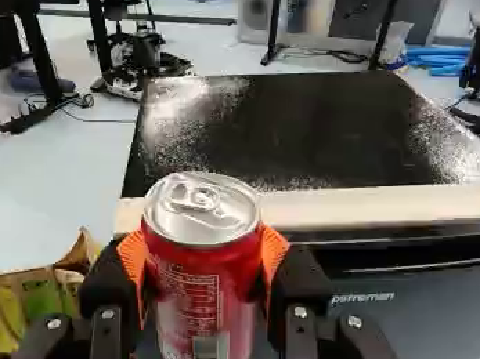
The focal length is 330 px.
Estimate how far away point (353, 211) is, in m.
0.33
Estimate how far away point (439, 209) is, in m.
0.33
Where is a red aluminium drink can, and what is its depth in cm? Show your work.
Position in the image: (202, 229)
Endpoints: (151, 278), (255, 278)
Span in the image = 255 - 151 = 104 px
Physical span: about 4.7 cm
Depth = focal length * physical span / span in the image = 330 * 4.7 / 104 = 14.9 cm
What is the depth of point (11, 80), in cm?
265.0
